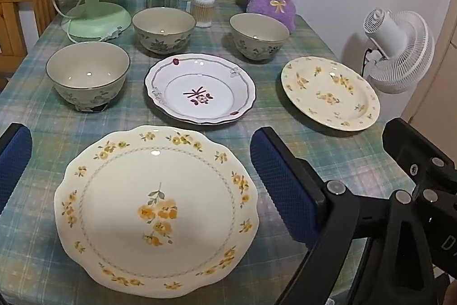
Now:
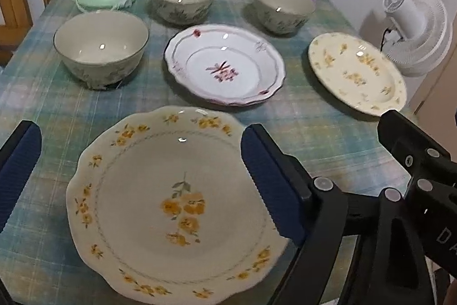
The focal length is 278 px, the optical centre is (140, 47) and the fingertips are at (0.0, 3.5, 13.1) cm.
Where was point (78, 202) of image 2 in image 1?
[64, 205]
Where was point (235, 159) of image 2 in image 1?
[206, 171]
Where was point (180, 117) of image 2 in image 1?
[156, 135]
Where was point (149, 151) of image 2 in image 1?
[128, 164]
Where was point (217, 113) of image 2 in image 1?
[189, 131]
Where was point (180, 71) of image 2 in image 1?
[159, 96]
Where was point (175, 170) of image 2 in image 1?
[151, 180]
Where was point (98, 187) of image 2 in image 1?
[82, 194]
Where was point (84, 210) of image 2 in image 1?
[70, 212]
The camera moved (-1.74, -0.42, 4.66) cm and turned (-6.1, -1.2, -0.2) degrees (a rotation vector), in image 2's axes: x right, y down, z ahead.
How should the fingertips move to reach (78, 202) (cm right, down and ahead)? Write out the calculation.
Match in image 1: (64, 205)
Lens distortion: too large to triangulate
Depth ≈ 21.9 cm
Right of the camera ≈ -5.6 cm
Down from the camera ≈ 14.0 cm
From the fingertips = (right, down, depth) - fingertips = (-5.6, 14.0, 21.9) - (0.0, 3.5, 13.1) = (-5.6, 10.5, 8.8) cm
If I closed now, would that point be between the fingertips? no
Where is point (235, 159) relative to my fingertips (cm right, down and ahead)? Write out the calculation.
Match in image 1: (206, 171)
Lens distortion: too large to triangulate
Depth ≈ 27.0 cm
Right of the camera ≈ 10.3 cm
Down from the camera ≈ 12.1 cm
From the fingertips = (right, down, depth) - fingertips = (10.3, 12.1, 27.0) - (0.0, 3.5, 13.1) = (10.3, 8.6, 13.9) cm
If I closed now, would that point be between the fingertips? no
